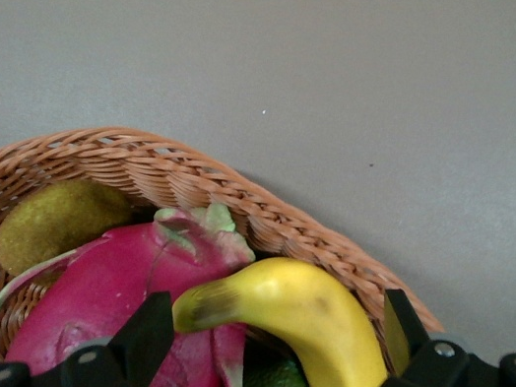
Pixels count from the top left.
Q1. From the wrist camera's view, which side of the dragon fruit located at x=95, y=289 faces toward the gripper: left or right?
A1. right

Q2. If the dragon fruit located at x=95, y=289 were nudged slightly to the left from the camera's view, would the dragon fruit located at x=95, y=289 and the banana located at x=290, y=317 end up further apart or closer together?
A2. further apart

